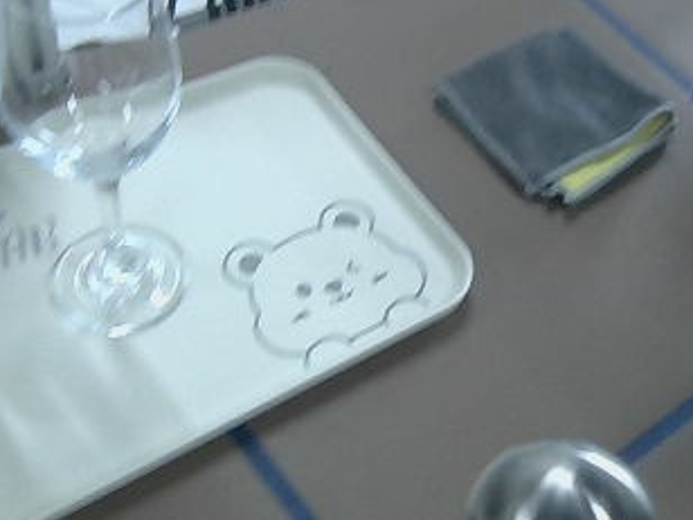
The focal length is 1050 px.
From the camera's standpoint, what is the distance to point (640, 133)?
0.663 m

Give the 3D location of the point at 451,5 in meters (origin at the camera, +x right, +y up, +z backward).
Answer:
(0.076, 0.185, -0.757)

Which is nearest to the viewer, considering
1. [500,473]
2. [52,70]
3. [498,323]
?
[500,473]

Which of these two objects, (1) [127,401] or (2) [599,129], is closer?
(1) [127,401]

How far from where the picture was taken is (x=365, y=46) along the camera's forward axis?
721 mm

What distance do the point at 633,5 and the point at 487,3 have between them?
115mm

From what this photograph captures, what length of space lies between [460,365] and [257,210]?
0.502 feet

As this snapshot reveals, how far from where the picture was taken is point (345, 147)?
65.8 cm

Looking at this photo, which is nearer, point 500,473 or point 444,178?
point 500,473

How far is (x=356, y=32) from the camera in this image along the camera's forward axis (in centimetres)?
72.9

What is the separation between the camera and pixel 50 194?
61.9 cm

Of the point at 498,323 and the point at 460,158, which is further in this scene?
the point at 460,158

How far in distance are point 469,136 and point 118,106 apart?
27.4cm

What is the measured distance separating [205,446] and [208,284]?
99mm

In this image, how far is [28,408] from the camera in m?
0.534

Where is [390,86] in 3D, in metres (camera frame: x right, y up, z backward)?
(0.029, 0.115, -0.697)

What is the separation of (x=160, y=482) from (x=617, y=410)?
236mm

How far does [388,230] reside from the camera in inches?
24.30

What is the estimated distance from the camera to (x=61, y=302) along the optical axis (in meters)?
0.571

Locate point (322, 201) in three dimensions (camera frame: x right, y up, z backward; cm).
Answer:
(-1.4, 3.5, -62.9)

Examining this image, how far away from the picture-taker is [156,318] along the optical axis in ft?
1.864

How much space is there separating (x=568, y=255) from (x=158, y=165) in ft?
0.815

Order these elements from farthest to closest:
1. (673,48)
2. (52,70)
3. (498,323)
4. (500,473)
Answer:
(673,48)
(498,323)
(52,70)
(500,473)
